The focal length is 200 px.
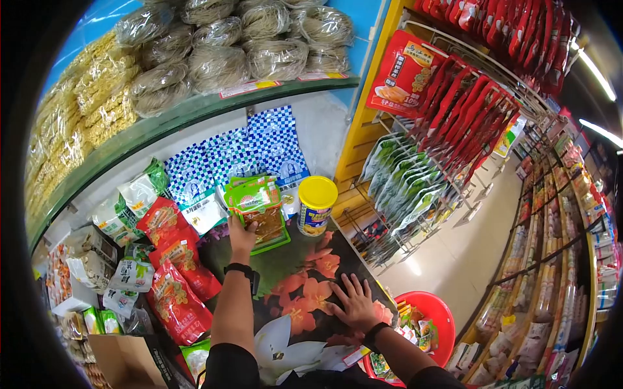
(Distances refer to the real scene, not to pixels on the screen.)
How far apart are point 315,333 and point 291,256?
250 millimetres

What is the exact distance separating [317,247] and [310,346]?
1.046 ft

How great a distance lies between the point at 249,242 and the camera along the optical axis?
0.507 metres

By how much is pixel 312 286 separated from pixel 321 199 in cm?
26.3

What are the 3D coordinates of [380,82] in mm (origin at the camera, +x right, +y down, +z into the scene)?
(95, -203, 307)

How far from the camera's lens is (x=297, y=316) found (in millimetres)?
487

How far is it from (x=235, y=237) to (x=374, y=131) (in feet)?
1.502

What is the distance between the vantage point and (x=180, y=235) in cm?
49.7

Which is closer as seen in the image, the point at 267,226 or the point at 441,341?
the point at 267,226

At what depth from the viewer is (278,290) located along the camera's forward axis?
525mm

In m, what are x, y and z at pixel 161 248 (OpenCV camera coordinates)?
(-0.540, 0.172, 0.466)

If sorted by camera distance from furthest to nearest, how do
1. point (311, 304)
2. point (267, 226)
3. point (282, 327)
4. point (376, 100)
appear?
1. point (267, 226)
2. point (311, 304)
3. point (282, 327)
4. point (376, 100)

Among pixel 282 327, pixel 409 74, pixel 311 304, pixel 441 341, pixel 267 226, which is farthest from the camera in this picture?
pixel 441 341

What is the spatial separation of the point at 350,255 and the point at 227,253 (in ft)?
1.323

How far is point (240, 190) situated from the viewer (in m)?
0.539

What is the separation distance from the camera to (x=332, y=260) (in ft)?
2.003

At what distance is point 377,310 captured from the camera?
1.757 ft

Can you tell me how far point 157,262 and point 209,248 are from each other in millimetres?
199

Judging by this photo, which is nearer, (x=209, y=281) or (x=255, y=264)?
(x=209, y=281)

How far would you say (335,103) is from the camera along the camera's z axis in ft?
1.434

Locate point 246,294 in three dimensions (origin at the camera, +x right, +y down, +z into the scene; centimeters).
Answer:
(-18.1, 22.2, 38.2)

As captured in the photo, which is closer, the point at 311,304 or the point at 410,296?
the point at 311,304

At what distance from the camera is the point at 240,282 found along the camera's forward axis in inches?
15.38
